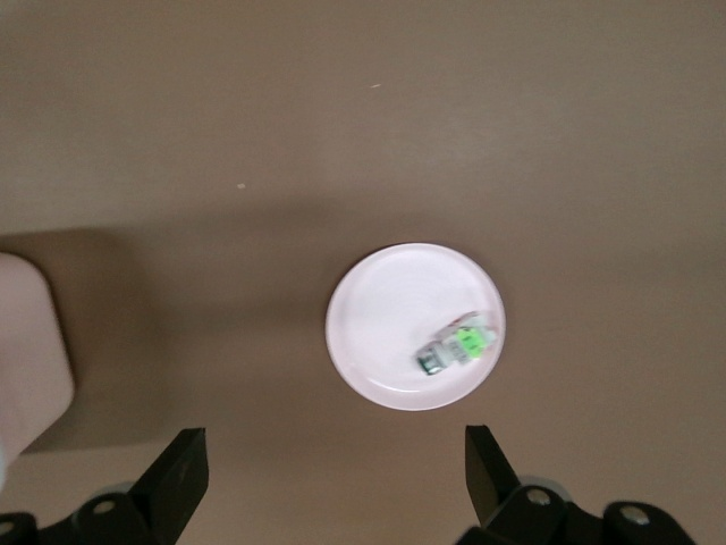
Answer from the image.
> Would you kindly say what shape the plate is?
Round, like a circle.
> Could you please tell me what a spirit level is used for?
A spirit level is used to check whether a surface is perfectly horizontal or vertical.
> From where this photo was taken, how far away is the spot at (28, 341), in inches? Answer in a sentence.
In camera coordinates, the spot at (28, 341) has a depth of 16.6 inches.
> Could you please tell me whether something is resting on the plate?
Yes, a small object is resting on it.
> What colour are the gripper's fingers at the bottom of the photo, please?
The gripper's fingers are black.
